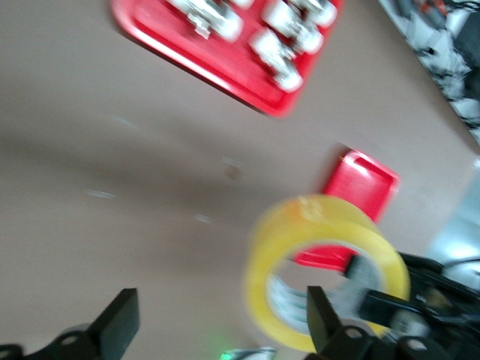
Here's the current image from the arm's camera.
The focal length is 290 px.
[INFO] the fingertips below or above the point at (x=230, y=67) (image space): below
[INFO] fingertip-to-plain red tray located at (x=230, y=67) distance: 437 millimetres
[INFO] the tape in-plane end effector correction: right: 69 millimetres / up: 11 millimetres
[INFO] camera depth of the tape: 291 millimetres
